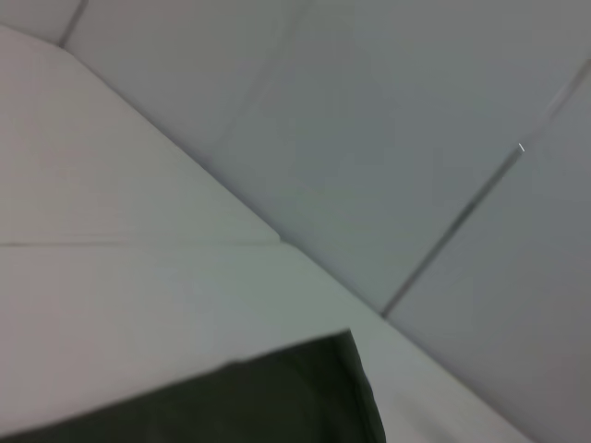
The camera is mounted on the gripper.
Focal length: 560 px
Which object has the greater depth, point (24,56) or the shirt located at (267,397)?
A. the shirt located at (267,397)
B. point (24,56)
B
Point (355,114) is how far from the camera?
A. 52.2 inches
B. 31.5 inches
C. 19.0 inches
B
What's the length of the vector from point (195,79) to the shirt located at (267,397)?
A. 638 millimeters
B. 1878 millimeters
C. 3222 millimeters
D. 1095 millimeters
A
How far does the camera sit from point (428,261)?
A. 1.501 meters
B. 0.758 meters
B
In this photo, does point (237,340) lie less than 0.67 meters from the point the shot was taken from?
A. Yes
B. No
A
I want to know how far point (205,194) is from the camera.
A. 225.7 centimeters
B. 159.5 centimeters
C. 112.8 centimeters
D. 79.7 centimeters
D
